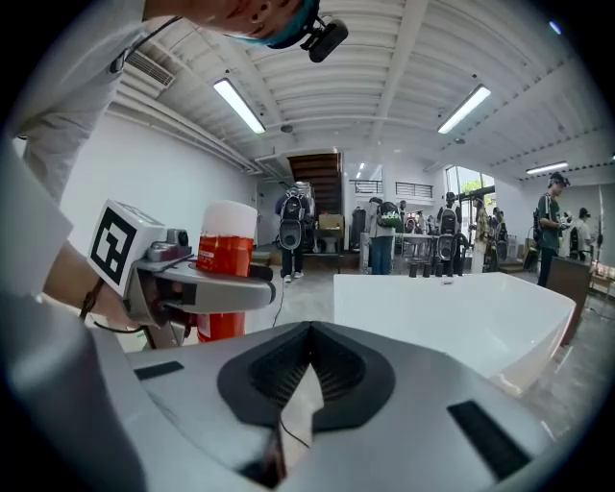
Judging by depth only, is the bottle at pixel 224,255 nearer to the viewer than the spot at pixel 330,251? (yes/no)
yes

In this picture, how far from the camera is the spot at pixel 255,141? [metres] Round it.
From where the picture was taken, the spot at pixel 255,141 is about 2.82 metres away.

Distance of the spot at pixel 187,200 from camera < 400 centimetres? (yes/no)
yes

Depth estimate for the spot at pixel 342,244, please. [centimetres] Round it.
Measured from the camera, the spot at pixel 342,244 is 335 centimetres away.

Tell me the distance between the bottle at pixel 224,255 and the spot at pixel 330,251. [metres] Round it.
distance from the bottle at pixel 224,255 to the spot at pixel 330,251 is roughly 3.27 metres

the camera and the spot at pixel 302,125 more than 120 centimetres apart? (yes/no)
yes

